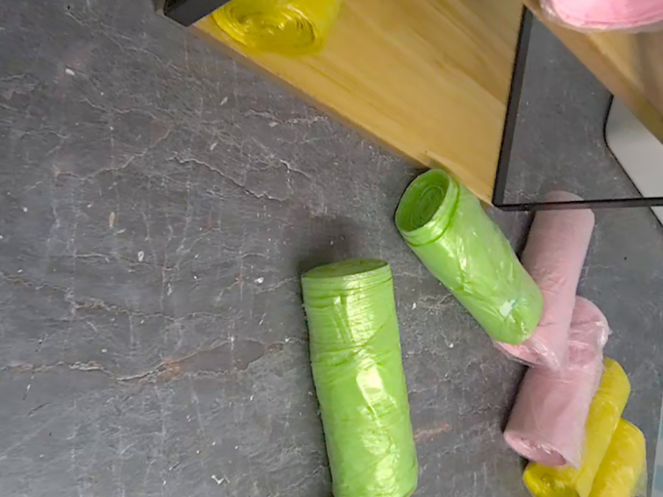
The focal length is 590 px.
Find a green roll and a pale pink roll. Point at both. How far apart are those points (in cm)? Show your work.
Green roll: at (359, 390), depth ≈ 33.0 cm
Pale pink roll: at (552, 400), depth ≈ 46.7 cm
Gap across the image ≈ 16.4 cm
Depth gap = 46.7 - 33.0 = 13.7 cm
Distance = sqrt(gap across the image^2 + depth gap^2) = sqrt(16.4^2 + 13.7^2) = 21.4 cm
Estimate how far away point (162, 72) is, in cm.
29.8
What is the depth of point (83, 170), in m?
0.27
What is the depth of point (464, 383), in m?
0.45
